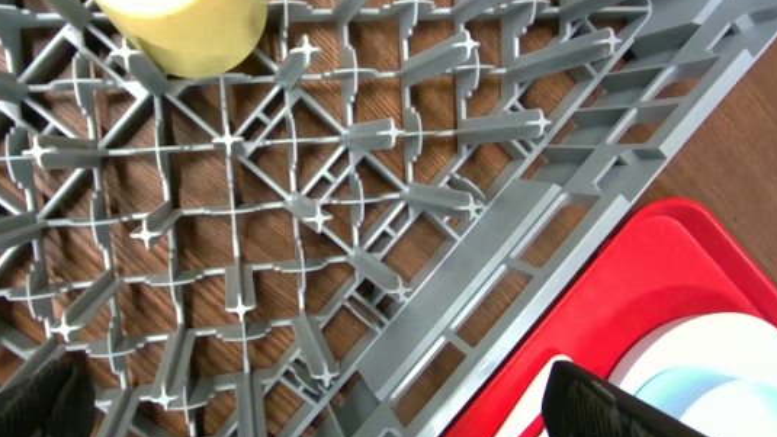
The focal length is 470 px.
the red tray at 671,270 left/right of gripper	right
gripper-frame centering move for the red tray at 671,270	right by 27.1 cm and down by 12.2 cm
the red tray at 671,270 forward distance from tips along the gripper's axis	23.5 cm
